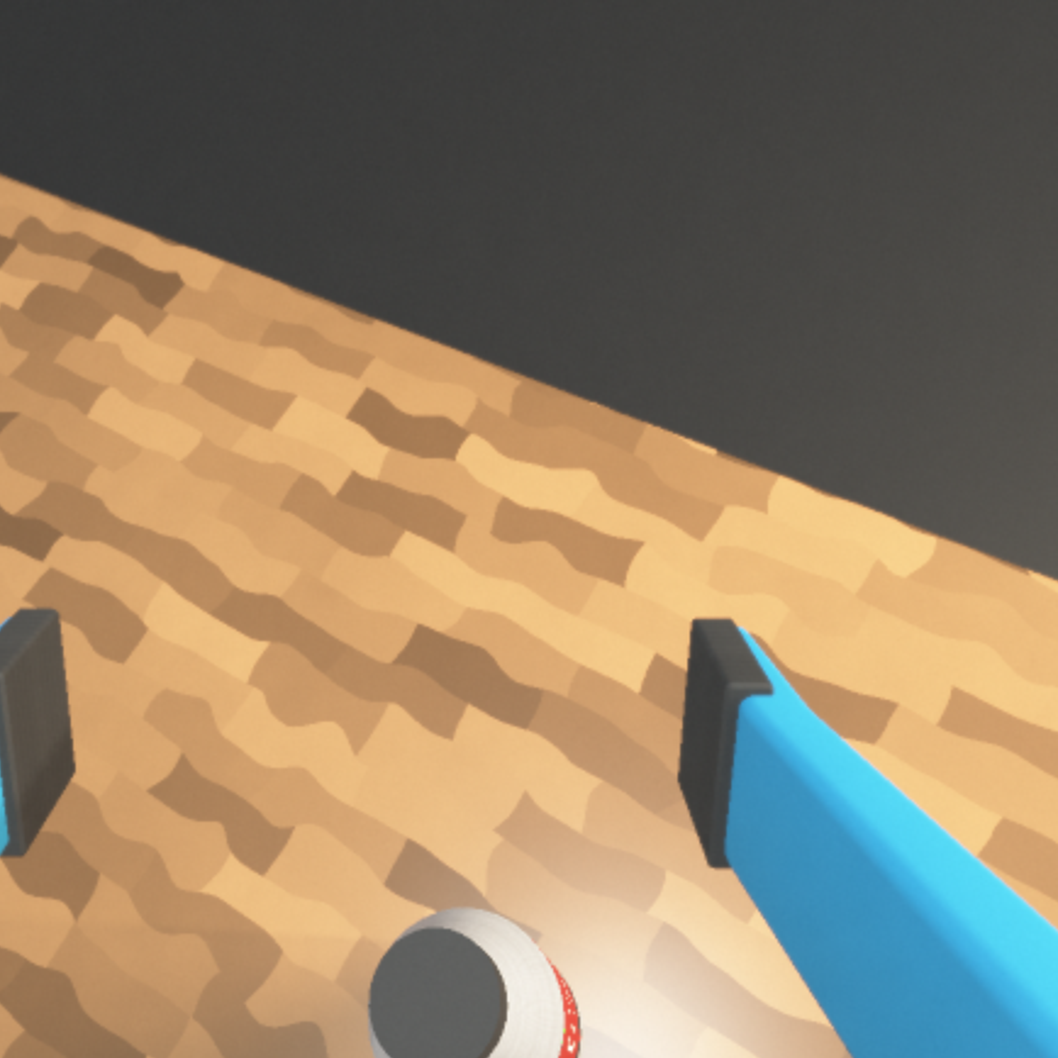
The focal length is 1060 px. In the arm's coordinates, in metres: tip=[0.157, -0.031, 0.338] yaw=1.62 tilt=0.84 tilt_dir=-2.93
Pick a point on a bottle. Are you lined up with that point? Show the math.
Bottle: pixel (466, 998)
Where the gripper would land if lowered straight down: (545, 931)
Gap right in the image ≈ -0.006 m
Gap up in the image ≈ -0.030 m
Image right, in the arm's axes = (cos(yaw), sin(yaw)) = (cos(1.62), sin(1.62)) = (-0.049, 0.999)
Image up, in the arm's axes = (-sin(yaw), cos(yaw)) = (-0.999, -0.049)
Move = gap right * image right + gap up * image up = -0.006 * (-0.049, 0.999) + (-0.030) * (-0.999, -0.049) = (0.030, -0.005) m
Target = tip + move = (0.157, -0.031) + (0.030, -0.005) = (0.187, -0.036) m
Distance to move = sqrt(0.030^2 + (-0.005)^2) = 0.030 m
Lined up (within 0.02 m)? 0.030 >= 0.02, so no
